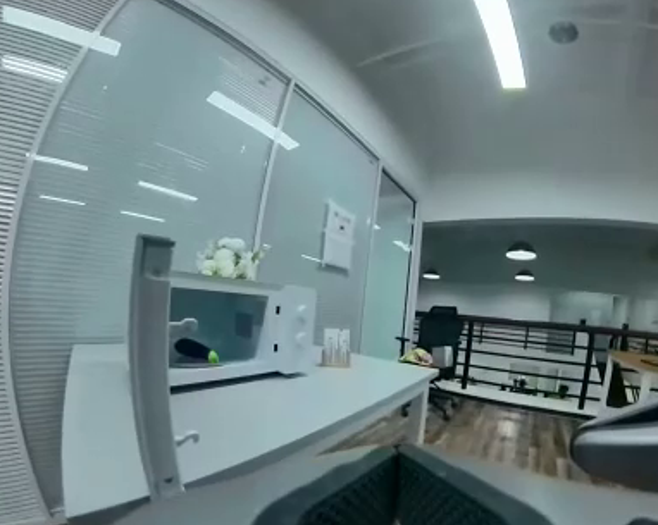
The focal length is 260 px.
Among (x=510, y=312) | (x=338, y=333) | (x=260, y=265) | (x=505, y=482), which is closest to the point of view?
(x=505, y=482)

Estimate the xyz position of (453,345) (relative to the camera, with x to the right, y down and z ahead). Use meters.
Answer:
(1.149, 0.750, 2.131)

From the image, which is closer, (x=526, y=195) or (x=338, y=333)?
(x=338, y=333)

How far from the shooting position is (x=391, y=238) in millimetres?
2645

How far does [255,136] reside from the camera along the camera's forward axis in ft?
4.817

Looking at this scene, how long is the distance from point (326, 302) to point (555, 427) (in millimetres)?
2347

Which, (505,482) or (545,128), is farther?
(545,128)

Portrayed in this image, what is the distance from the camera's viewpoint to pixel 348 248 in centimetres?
205.6

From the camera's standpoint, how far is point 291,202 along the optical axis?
165.4cm

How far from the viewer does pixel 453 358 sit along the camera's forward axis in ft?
6.799

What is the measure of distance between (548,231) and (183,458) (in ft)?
15.618

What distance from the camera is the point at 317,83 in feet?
5.931

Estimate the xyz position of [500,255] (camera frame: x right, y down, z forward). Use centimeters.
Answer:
(281.8, -22.4, 377.6)

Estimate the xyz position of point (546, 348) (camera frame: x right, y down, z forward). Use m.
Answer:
(2.911, 1.063, 2.575)

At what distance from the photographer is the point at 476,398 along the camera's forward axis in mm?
2296

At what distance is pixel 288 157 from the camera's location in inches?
64.34

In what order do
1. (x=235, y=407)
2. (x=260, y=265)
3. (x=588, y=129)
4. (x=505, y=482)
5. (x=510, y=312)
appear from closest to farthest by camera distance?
(x=505, y=482)
(x=235, y=407)
(x=260, y=265)
(x=588, y=129)
(x=510, y=312)

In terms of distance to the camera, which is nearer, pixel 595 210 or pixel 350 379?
pixel 350 379

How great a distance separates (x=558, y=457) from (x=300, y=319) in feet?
6.557

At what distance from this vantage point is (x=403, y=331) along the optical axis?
281.4cm

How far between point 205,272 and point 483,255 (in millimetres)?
4395

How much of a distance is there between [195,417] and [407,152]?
304.8 centimetres

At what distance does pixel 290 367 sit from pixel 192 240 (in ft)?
2.770
